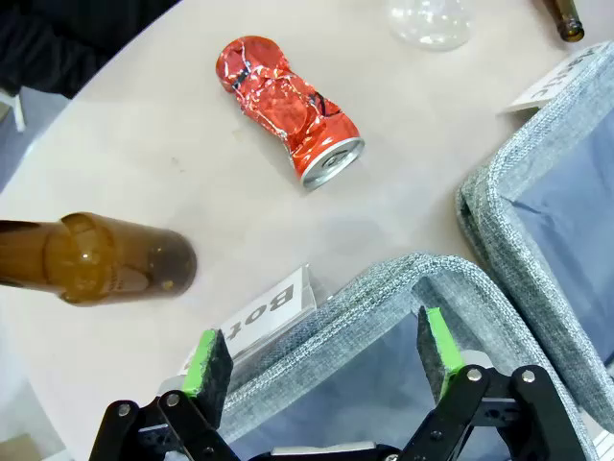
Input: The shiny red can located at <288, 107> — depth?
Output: Somewhere near 22.2 cm.
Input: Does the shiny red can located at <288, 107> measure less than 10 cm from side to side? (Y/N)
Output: Y
